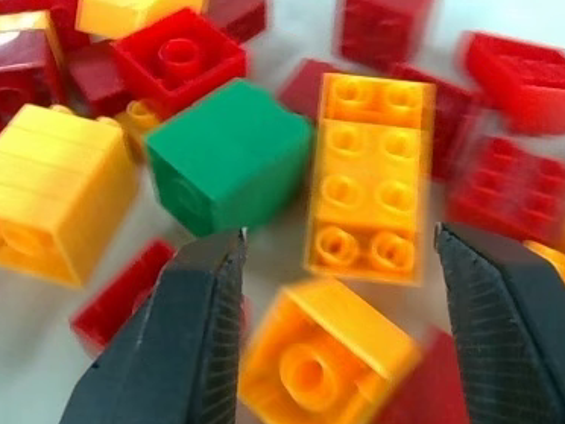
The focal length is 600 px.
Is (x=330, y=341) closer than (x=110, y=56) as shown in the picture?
Yes

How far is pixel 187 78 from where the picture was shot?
0.186 meters

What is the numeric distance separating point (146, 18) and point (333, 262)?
10.4 centimetres

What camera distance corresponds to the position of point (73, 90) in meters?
0.208

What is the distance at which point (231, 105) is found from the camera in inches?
6.74

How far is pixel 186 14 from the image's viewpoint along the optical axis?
195mm

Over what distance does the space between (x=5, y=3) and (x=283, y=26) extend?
0.101 meters

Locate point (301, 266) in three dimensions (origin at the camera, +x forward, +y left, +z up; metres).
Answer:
(0.179, -0.006, -0.016)

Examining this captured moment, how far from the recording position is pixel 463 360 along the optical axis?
9.0 cm

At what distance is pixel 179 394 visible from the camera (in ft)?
0.206

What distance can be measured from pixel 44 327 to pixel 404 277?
0.099 m

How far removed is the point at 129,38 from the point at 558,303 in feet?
0.514

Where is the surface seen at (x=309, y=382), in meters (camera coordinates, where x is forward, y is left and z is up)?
(0.135, -0.006, -0.038)

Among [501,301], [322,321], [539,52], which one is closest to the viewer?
[501,301]

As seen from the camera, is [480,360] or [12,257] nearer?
[480,360]

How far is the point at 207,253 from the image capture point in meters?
0.086

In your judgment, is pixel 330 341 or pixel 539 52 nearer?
pixel 330 341

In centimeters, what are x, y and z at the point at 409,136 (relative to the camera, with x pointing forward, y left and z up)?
(16.8, -3.6, 2.2)

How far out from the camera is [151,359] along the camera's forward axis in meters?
0.066

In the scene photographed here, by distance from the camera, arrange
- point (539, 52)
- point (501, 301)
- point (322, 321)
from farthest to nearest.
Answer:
point (539, 52) → point (322, 321) → point (501, 301)

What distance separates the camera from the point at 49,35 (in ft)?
0.641

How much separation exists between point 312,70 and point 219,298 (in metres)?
0.144

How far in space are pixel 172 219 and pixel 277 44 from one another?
0.301ft
